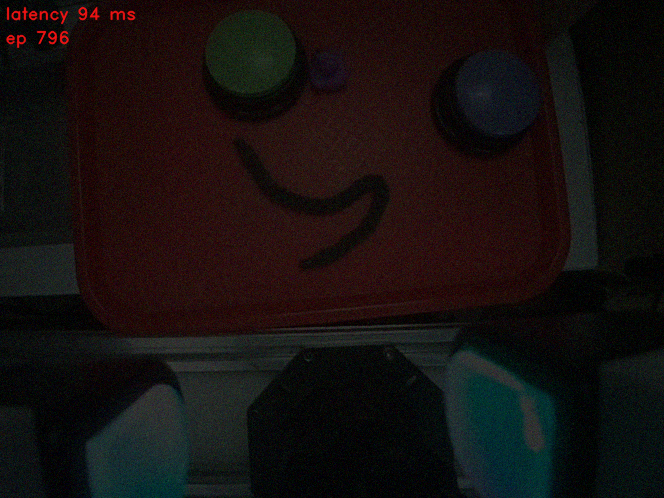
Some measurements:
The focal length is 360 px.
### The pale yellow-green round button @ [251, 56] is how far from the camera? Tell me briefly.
0.265 metres or so.

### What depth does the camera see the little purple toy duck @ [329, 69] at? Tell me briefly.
0.281 metres or so.

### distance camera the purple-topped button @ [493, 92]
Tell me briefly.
Maybe 0.278 metres.

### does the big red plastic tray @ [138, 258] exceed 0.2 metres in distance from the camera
Yep

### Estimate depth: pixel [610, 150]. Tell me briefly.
The depth is 0.307 metres.

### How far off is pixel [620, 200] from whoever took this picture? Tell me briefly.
Around 0.300 metres.

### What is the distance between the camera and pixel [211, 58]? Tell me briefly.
I'd estimate 0.265 metres.

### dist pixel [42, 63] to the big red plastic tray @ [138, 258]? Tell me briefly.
Around 0.205 metres.

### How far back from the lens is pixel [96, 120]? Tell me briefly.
Its depth is about 0.290 metres.

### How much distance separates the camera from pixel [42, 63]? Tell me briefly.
0.294 metres from the camera.

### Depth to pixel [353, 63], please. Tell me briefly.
Roughly 0.308 metres.

